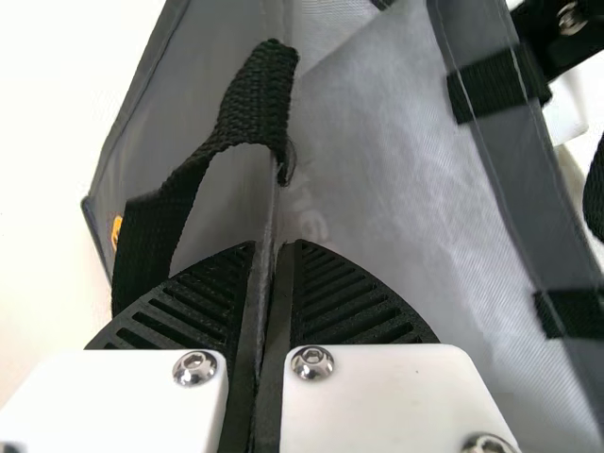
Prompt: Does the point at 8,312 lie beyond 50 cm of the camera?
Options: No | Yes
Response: No

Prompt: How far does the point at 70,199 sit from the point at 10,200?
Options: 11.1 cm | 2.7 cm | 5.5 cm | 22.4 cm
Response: 5.5 cm

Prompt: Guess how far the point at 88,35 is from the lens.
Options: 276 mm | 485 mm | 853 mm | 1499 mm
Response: 485 mm

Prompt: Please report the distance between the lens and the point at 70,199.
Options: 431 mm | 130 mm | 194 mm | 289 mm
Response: 431 mm

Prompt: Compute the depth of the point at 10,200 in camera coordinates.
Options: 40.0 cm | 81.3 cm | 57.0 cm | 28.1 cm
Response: 40.0 cm

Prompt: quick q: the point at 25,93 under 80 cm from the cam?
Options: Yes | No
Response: Yes

